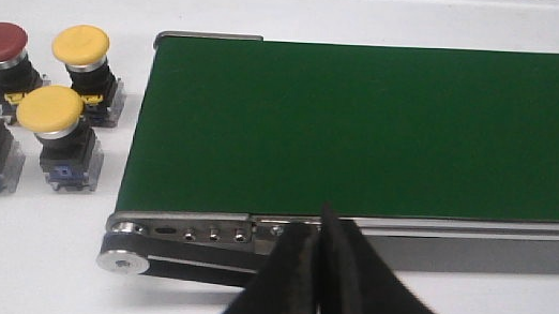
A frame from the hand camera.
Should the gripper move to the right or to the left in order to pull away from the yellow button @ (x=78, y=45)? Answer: right
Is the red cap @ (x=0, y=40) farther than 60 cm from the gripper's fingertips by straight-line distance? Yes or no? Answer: no
